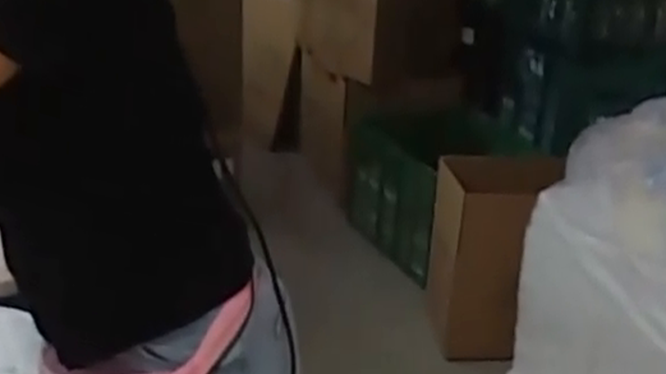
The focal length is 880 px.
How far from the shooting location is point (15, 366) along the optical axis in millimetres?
1020

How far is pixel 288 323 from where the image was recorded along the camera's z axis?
3.254ft

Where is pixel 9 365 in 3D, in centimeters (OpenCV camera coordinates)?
(-37.3, 20.8, 102.3)

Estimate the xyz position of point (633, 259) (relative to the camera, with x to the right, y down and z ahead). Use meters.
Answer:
(0.606, 0.146, 1.726)

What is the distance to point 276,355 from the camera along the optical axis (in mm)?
983

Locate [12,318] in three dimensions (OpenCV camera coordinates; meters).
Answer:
(-0.400, 0.166, 1.110)

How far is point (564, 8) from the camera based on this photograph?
7.735ft

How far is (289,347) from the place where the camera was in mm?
1008

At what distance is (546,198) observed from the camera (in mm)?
1863

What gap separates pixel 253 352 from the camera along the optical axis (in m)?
0.948

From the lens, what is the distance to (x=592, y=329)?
1811mm

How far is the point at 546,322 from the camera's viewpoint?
6.136 feet
